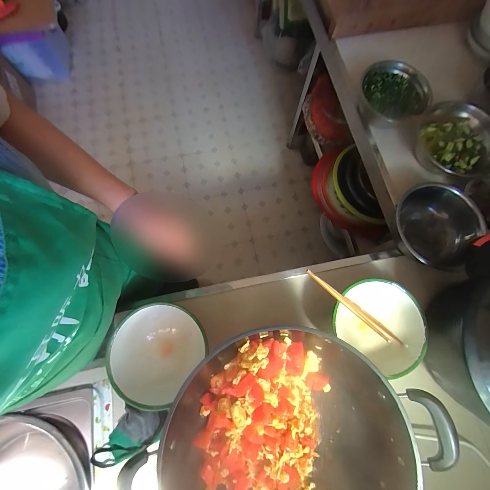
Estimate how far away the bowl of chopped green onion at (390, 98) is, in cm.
68.5
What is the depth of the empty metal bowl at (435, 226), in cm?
56.6
